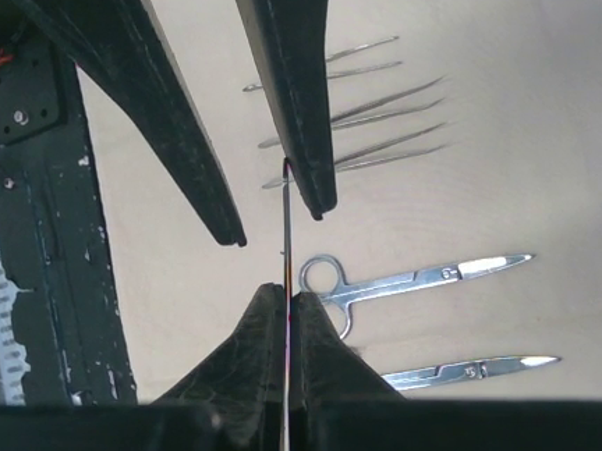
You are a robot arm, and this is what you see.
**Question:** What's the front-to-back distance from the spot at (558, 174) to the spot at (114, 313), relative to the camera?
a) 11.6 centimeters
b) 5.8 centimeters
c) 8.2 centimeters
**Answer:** a

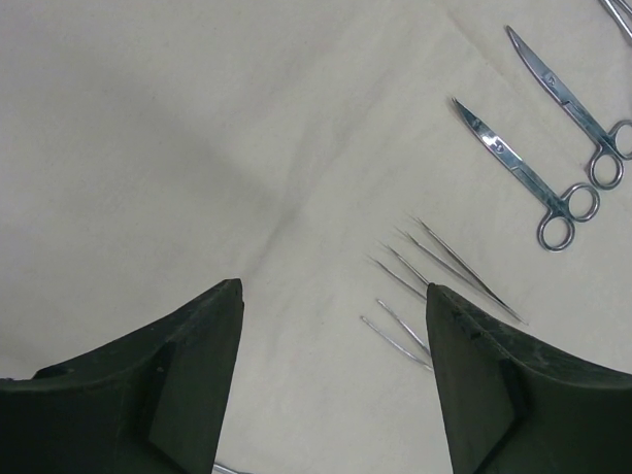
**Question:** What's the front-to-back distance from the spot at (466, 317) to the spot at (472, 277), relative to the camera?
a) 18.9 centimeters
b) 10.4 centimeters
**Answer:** a

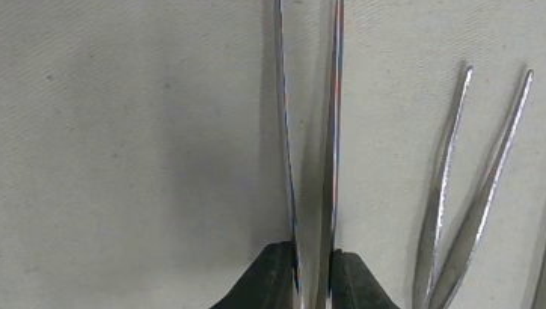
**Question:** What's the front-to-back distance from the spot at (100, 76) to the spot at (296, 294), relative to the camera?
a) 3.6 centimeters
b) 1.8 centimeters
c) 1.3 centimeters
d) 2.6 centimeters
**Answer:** a

